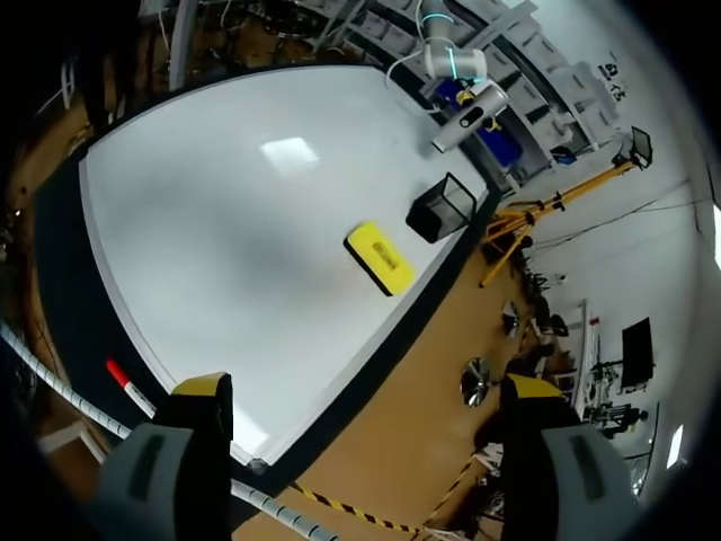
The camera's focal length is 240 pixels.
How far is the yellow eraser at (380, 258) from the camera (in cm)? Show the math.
Physical span ≈ 11.3 cm
Edge pixels: (355, 229), (406, 289)
Apparent span = √((406 − 355)² + (289 − 229)²) = 79 px
Depth = focal length × physical span ÷ apparent span = 240 × 11.3 ÷ 79 = 34.3 cm
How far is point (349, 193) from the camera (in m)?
0.372
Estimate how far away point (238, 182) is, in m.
0.283
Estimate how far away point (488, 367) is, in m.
1.589
